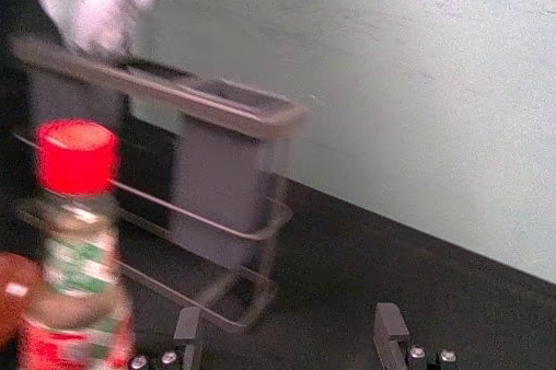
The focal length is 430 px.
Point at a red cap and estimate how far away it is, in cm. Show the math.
Position in the image: (78, 153)
Endpoints: (37, 157), (117, 157)
Size in pixels = 117 − 37 = 80 px
Physical size ≈ 3.4 cm
Depth = focal length × physical size / size in pixels = 430 × 3.4 / 80 = 18.3 cm
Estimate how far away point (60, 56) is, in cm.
31.3
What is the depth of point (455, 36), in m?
0.69
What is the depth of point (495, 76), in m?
0.68
